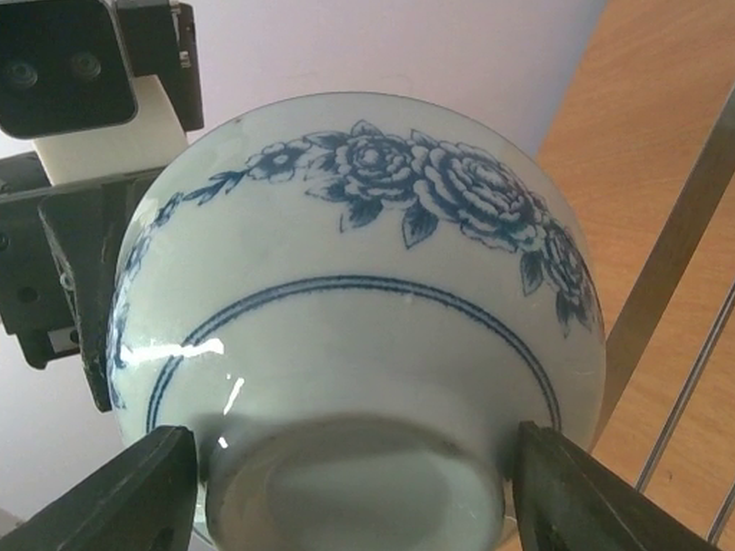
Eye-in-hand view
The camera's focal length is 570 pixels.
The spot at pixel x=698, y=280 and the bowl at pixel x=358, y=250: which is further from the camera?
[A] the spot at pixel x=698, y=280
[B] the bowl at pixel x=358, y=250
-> A
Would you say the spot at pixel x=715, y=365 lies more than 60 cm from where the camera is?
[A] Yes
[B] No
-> B
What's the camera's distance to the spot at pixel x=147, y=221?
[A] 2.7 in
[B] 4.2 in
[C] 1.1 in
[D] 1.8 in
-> B
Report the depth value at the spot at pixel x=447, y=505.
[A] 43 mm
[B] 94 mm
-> B
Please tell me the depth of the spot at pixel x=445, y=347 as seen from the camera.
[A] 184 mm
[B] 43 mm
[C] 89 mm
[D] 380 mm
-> C
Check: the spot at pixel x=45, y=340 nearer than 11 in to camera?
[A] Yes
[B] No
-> A
